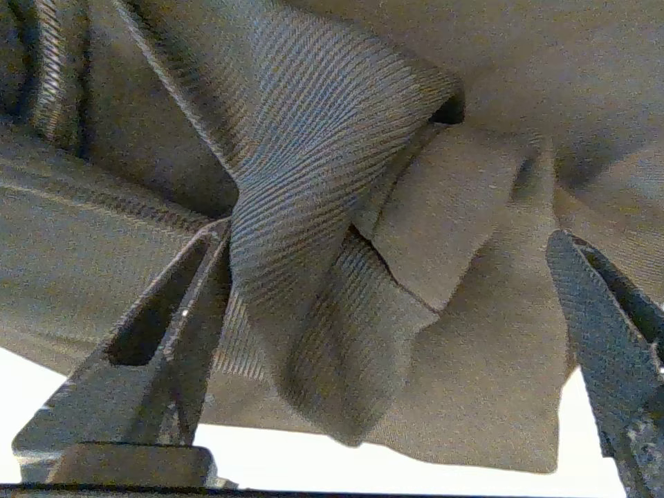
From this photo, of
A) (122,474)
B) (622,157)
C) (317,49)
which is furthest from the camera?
(622,157)

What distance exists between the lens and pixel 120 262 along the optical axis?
0.155 meters

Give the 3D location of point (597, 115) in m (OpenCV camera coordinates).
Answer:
(0.093, -0.047, 0.150)

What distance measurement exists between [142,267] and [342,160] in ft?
0.294

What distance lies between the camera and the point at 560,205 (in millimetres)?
139

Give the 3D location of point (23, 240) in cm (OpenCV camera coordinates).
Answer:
(-10.4, -0.3, 15.5)

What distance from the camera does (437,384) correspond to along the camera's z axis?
0.167 m

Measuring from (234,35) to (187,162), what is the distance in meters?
0.076

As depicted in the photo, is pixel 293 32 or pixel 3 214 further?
pixel 3 214

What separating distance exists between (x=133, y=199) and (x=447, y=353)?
12.2 cm

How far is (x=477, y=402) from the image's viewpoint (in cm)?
16.4

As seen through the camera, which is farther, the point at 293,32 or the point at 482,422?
the point at 482,422

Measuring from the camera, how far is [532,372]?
0.152 meters

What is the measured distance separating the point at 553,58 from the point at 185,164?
14.3cm

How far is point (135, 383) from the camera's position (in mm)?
72

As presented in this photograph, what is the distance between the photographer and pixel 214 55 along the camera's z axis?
116 mm

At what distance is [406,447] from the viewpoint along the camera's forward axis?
190 millimetres

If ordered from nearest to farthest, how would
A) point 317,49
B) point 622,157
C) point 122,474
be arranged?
point 122,474 → point 317,49 → point 622,157

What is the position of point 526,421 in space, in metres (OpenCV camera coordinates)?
(0.072, 0.064, 0.160)

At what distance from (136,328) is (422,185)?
0.077 m

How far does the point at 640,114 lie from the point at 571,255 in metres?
0.078

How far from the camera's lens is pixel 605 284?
91mm
